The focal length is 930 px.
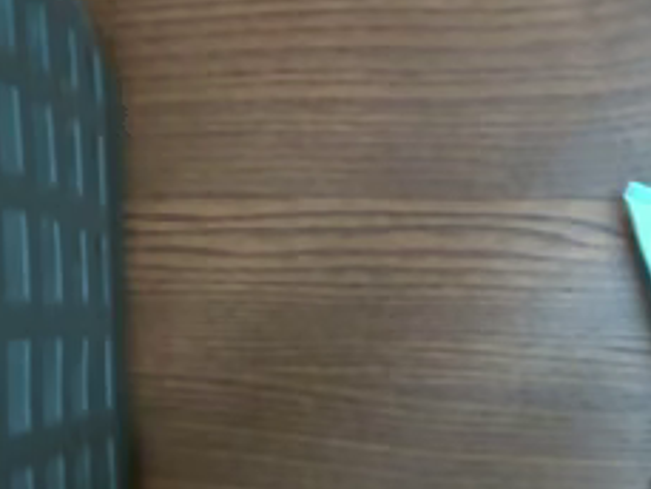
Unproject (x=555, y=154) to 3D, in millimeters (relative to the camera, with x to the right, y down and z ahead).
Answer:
(89, -34, 350)

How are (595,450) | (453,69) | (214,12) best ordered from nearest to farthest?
(595,450)
(453,69)
(214,12)

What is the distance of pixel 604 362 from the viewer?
34.0cm

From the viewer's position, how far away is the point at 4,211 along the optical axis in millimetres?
263

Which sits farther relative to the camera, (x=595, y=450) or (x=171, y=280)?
(x=171, y=280)

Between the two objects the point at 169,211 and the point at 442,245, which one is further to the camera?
the point at 169,211

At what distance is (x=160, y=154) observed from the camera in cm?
38.7

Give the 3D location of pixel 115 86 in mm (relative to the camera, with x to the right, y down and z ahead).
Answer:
(-84, -63, 382)

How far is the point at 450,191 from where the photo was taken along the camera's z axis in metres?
0.359

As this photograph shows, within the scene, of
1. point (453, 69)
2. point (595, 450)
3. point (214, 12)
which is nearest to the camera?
point (595, 450)

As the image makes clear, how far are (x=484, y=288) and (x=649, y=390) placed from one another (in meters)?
0.073

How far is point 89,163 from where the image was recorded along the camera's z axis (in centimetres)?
34.0

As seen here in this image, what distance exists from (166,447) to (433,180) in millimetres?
152

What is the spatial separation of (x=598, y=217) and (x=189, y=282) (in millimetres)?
164

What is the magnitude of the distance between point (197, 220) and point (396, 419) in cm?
11.4

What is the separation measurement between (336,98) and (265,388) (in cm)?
11.9

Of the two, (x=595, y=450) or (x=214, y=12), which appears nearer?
(x=595, y=450)

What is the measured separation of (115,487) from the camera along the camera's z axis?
1.130 feet

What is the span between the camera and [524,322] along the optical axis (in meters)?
0.348

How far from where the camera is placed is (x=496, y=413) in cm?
34.8

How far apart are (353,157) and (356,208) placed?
0.020m

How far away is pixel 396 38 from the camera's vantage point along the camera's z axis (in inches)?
14.50

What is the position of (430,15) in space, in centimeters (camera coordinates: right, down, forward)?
(4.2, -9.0, 36.6)
